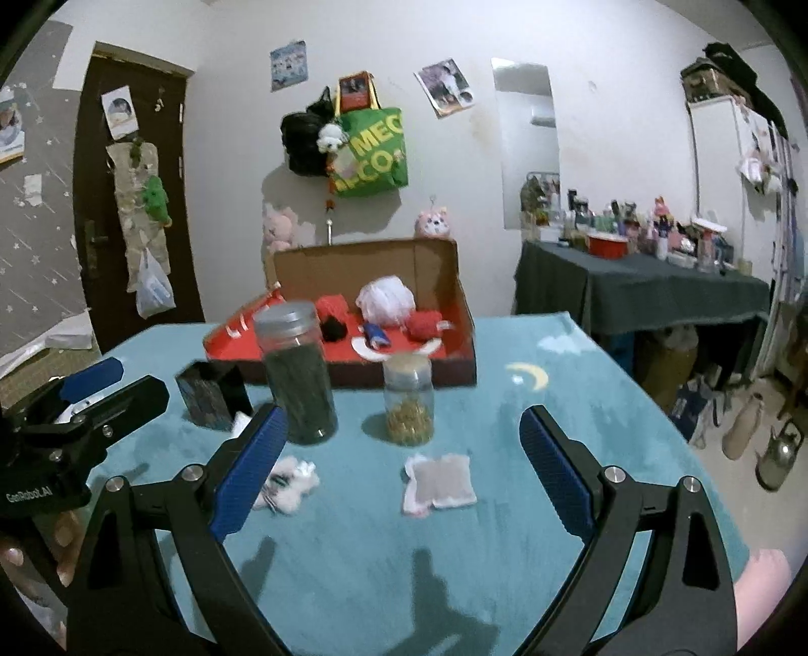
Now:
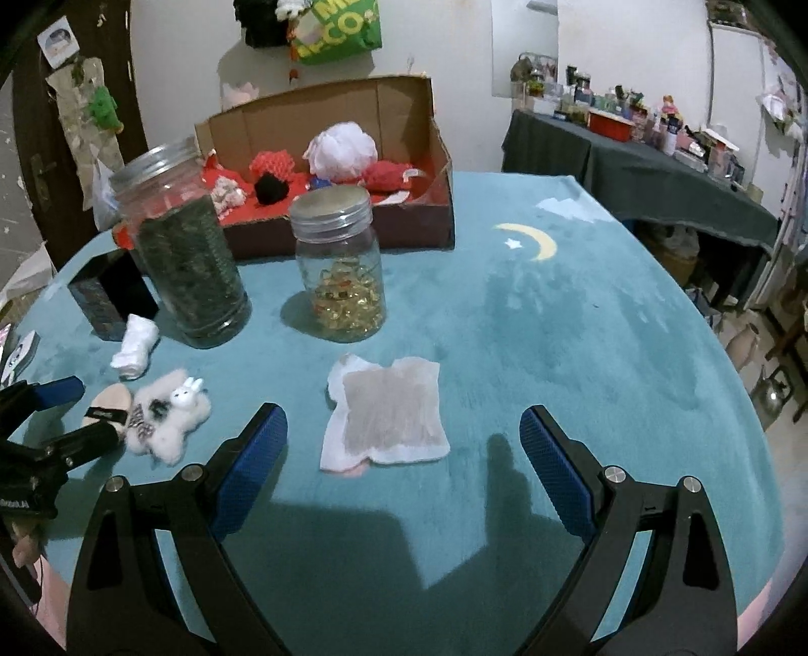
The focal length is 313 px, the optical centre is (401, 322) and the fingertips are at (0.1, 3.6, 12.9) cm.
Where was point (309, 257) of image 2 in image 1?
[389, 393]
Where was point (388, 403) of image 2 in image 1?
[441, 477]
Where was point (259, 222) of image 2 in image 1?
[344, 364]
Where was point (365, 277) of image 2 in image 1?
[425, 408]
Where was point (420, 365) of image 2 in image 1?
[458, 457]
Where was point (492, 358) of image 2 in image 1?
[501, 454]
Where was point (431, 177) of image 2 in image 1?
[459, 332]
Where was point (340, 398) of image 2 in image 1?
[412, 475]
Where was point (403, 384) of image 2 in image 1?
[449, 467]
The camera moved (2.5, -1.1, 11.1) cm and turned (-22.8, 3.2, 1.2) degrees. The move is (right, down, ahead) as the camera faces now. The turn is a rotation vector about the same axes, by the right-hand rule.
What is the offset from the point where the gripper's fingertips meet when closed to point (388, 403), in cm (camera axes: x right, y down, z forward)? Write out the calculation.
In image 1: (441, 477)
Lens distortion: too large to triangulate
Depth by eye: about 13.2 cm
Right of the camera = (x - centre x) * depth / focal length = (388 - 401) * 13.2 / 313 = -0.5 cm
Down from the camera = (y - centre y) * depth / focal length = (403 - 322) * 13.2 / 313 = 3.4 cm
From the fingertips = (right, down, depth) - fingertips = (-0.5, 3.4, 13.2) - (0.1, 3.6, 12.9) = (-0.6, -0.2, 0.3) cm
Between the fingers? yes
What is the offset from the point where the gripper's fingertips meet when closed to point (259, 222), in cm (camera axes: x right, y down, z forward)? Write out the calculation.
In image 1: (344, 364)
Lens distortion: too large to triangulate
Depth by eye: about 21.2 cm
Right of the camera: about -10.8 cm
Down from the camera: about -7.6 cm
From the fingertips = (right, down, depth) - fingertips = (-10.8, -7.6, 21.2) - (0.1, 3.6, 12.9) = (-10.9, -11.2, 8.3) cm
Between the fingers? no
